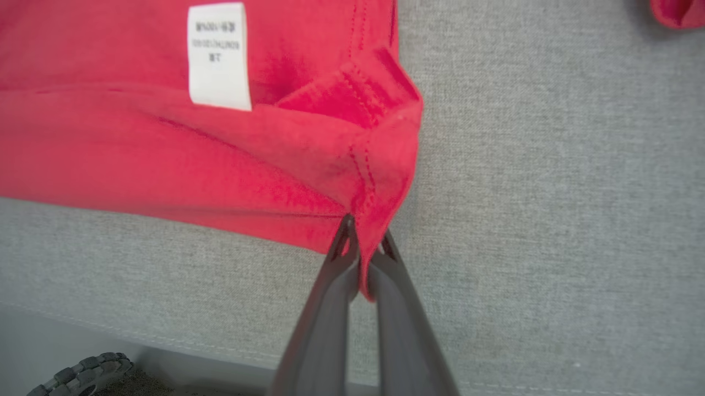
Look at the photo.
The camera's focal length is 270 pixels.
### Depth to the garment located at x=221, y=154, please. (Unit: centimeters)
13.4 centimeters

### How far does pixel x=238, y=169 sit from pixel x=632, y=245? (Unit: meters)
0.179 meters

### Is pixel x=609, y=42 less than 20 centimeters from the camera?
yes

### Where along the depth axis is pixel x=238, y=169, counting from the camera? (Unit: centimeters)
13.3 centimeters

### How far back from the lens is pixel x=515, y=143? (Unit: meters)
0.117 meters

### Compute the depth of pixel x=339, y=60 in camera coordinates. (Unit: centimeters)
12.4 centimeters

